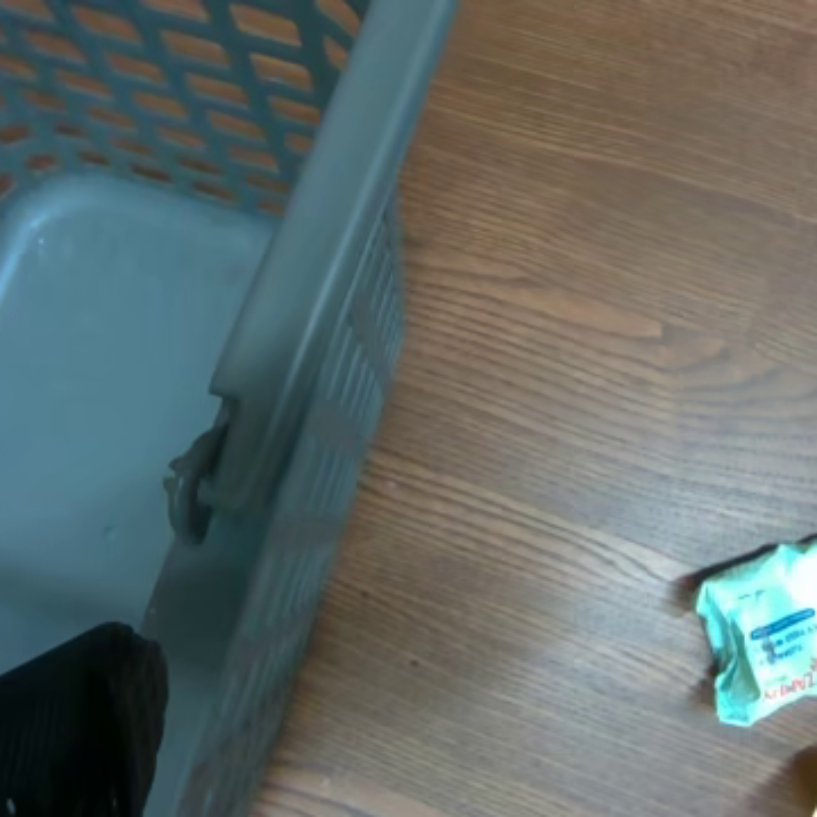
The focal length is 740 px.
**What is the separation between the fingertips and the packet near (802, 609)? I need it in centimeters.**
31.6 cm

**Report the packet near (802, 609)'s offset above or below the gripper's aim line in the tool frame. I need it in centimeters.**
17.8 cm down

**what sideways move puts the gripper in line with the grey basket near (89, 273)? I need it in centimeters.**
22.5 cm to the left

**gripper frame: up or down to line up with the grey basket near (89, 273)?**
down

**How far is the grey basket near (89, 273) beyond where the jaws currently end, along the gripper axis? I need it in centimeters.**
31.9 cm

